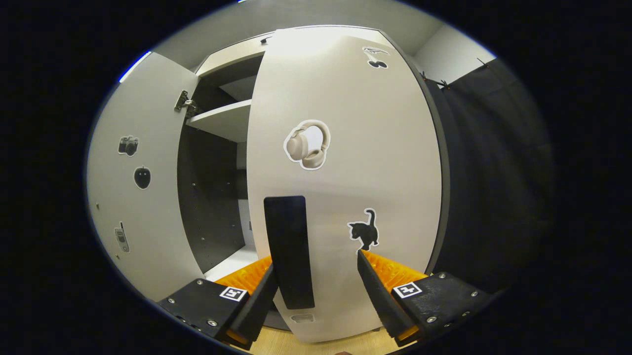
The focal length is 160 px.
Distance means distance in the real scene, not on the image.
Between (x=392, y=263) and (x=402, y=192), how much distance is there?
0.341ft

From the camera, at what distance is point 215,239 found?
37.7cm

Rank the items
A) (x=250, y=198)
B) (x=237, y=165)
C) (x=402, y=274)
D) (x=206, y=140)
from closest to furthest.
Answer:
(x=402, y=274), (x=250, y=198), (x=206, y=140), (x=237, y=165)

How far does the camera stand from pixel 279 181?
0.172m

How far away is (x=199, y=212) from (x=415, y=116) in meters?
0.526

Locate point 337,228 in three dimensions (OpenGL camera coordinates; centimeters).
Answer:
(2.5, -6.2, -17.3)

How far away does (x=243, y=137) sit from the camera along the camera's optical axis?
47.7 centimetres

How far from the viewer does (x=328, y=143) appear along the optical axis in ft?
0.565

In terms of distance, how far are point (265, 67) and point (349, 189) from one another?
243 millimetres

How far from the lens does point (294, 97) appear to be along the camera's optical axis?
17.2 cm

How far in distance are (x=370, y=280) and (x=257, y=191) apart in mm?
153

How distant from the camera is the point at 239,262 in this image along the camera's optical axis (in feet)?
1.320

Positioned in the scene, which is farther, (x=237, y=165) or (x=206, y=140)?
(x=237, y=165)

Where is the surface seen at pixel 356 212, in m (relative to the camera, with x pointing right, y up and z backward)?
(0.046, -0.041, -0.174)

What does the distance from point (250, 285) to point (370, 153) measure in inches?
7.38

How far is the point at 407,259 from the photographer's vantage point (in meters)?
0.177

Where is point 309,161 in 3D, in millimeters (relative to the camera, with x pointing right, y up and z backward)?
(-8, 25, -172)

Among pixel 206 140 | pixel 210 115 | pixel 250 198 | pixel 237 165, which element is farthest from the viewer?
pixel 237 165

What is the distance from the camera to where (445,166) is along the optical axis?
174mm

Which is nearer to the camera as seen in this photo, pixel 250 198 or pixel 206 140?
pixel 250 198

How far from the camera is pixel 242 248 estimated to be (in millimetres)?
515

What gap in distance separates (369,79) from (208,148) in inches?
17.64

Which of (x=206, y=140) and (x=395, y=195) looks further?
(x=206, y=140)
